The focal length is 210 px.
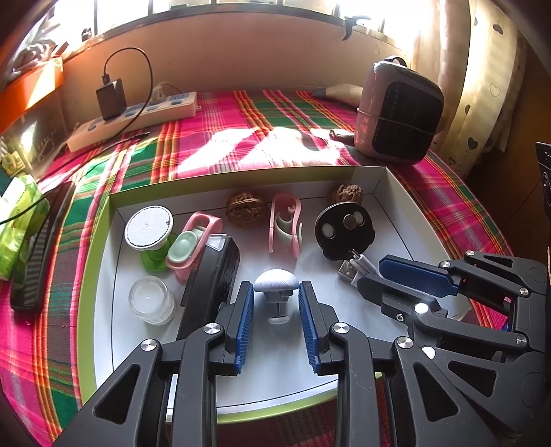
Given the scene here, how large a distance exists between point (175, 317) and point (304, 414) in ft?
0.315

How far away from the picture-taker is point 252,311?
11.6 cm

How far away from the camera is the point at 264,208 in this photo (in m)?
0.149

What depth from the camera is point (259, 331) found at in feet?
0.377

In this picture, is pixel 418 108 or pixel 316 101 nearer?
pixel 418 108

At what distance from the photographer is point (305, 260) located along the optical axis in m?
0.146

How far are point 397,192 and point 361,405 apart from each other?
0.171m

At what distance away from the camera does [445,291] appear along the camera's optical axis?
9.6cm

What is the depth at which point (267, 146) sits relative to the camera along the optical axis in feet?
0.761

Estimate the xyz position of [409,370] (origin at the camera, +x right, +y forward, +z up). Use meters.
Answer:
(0.045, 0.049, -0.046)

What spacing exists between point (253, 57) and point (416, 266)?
483 millimetres

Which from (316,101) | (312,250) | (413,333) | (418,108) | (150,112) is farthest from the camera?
(316,101)

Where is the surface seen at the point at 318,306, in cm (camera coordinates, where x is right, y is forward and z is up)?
(2.0, 9.3, -3.4)

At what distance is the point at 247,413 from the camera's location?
6.3 cm

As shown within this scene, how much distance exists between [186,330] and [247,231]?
3.36 inches

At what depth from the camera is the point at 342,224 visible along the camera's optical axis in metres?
0.143

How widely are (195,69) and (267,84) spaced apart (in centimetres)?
16.6

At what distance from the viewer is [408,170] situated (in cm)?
24.7

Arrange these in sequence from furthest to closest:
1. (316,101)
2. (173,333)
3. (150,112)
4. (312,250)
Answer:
(316,101) > (150,112) > (312,250) > (173,333)

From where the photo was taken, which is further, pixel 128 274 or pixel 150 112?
pixel 150 112

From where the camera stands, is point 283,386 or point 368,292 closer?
point 283,386

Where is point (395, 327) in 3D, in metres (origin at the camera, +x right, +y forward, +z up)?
(0.084, 0.120, -0.066)

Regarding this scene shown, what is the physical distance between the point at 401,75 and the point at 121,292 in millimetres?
323
